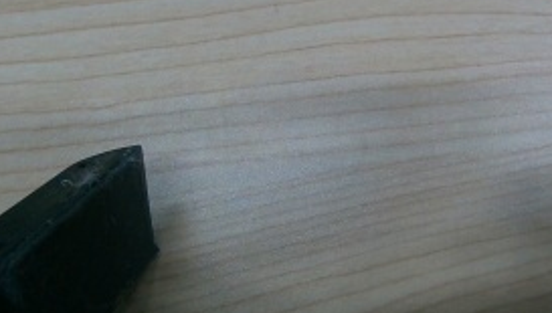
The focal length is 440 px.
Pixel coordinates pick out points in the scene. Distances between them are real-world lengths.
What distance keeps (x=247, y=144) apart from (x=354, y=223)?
3.2 cm

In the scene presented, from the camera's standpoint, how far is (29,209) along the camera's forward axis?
69 millimetres

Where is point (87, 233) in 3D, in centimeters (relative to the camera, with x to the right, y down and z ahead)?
(-2.9, 1.2, 7.2)

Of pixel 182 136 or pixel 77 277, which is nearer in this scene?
pixel 77 277

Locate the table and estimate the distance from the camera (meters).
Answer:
[300,59], 0.116 meters

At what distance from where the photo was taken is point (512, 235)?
92 mm

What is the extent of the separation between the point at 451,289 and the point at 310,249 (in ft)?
0.102

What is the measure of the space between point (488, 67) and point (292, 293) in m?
0.076

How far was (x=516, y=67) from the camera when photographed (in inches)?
4.28

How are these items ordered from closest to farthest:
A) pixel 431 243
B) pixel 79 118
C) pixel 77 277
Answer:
pixel 77 277 < pixel 431 243 < pixel 79 118

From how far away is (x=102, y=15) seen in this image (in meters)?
0.128

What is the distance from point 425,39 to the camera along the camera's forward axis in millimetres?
115

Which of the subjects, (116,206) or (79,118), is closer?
(116,206)

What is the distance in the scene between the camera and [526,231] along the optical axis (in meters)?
0.092

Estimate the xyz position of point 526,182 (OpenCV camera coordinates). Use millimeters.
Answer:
(58, 6, 96)

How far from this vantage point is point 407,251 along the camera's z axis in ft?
0.305

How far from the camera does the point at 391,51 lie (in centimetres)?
11.5
